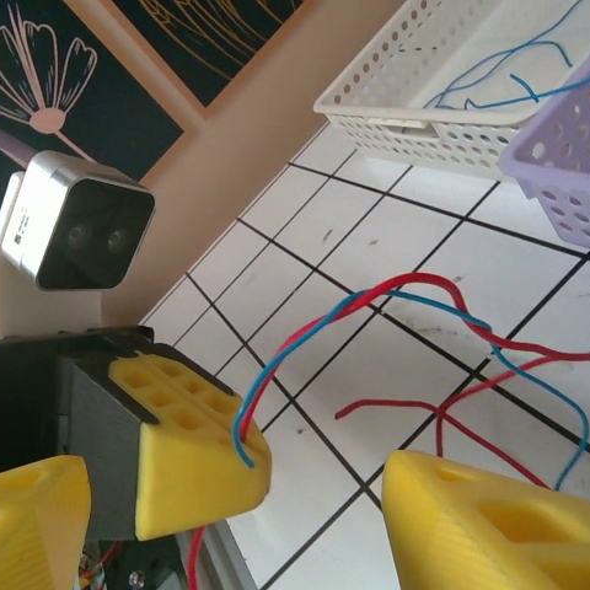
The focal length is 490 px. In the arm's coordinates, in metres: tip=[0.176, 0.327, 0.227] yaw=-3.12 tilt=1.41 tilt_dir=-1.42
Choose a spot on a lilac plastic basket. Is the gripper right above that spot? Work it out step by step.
Lilac plastic basket: at (562, 159)
Where the gripper would land: below the picture
Offset right in the picture: about 0.137 m
Offset up in the picture: about 0.231 m
Picture right, in the arm's axes = (cos(yaw), sin(yaw)) = (cos(-3.12), sin(-3.12)) = (-1.000, -0.022)
Picture up, in the arm's axes = (-sin(yaw), cos(yaw)) = (0.022, -1.000)
Move = offset right * picture right + offset up * picture up = 0.137 * (-1.000, -0.022) + 0.231 * (0.022, -1.000) = (-0.132, -0.234) m
Goal = tip + move = (0.176, 0.327) + (-0.132, -0.234) = (0.044, 0.093) m
Distance to move = sqrt((-0.132)^2 + (-0.234)^2) = 0.269 m
Lined up (within 0.02 m)? 0.269 >= 0.02, so no
